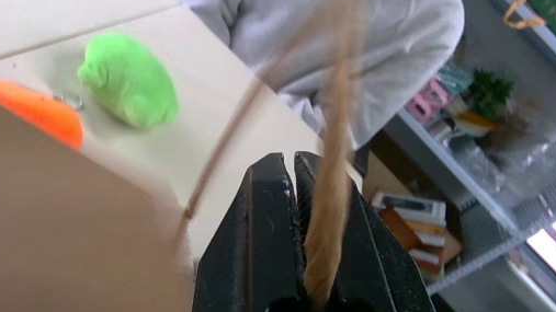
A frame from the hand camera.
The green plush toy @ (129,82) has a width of 6.1 cm.
